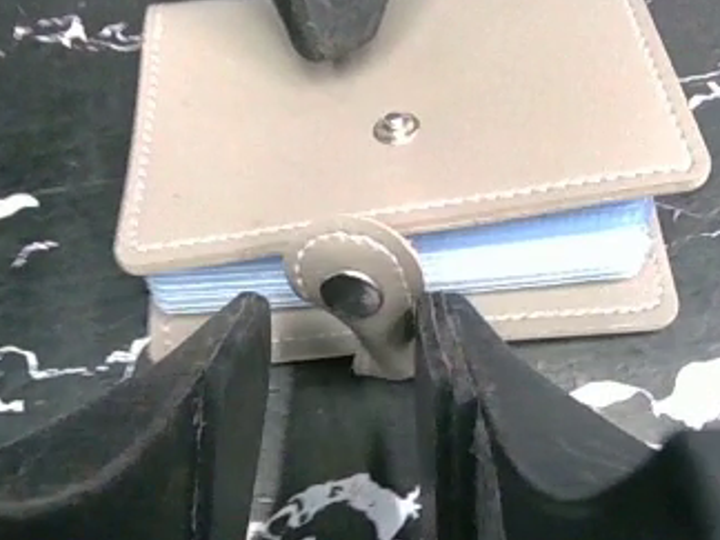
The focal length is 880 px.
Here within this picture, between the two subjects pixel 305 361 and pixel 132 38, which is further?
pixel 132 38

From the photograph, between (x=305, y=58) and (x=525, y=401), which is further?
(x=305, y=58)

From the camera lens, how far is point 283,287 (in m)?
0.167

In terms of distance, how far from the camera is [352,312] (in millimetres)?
150

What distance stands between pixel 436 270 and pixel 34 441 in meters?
0.091

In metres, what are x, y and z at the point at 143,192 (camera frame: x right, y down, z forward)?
(-0.040, -0.014, 0.162)

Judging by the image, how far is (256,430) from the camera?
0.465 feet

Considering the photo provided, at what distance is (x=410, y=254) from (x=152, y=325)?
0.060 meters

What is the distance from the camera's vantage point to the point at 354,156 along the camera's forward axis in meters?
0.159

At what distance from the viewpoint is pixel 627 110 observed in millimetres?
153

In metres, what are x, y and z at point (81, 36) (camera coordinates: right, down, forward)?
(-0.065, -0.055, 0.203)

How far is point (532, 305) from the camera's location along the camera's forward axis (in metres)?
0.167

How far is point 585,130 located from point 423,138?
29 mm

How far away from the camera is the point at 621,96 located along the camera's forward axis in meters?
0.155

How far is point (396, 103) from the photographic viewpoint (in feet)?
0.544

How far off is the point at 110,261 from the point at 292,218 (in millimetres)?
52

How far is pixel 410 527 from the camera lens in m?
0.165

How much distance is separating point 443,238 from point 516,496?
98 mm

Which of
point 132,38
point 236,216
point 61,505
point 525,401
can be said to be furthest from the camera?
point 132,38

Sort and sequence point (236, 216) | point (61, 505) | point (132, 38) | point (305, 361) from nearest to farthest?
point (61, 505) → point (236, 216) → point (305, 361) → point (132, 38)

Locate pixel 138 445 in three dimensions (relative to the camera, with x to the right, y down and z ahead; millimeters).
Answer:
(-20, 16, 81)

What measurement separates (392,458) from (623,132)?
7.4 centimetres

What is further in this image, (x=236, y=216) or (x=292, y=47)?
(x=292, y=47)
